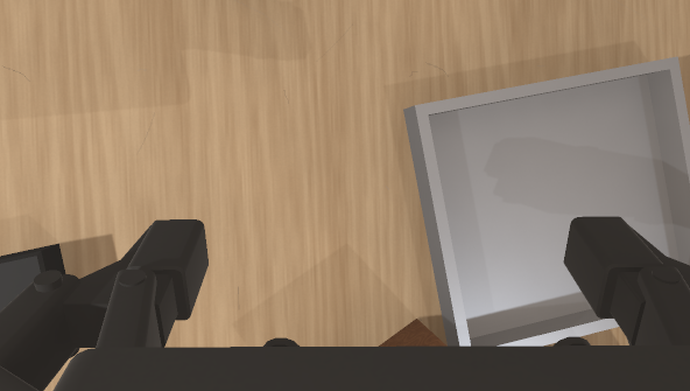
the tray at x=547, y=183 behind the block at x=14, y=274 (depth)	50 millimeters
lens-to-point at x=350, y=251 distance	236 millimeters
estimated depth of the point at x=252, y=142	227 millimeters
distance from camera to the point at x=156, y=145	221 millimeters
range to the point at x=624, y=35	251 millimeters
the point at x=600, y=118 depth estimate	247 millimeters
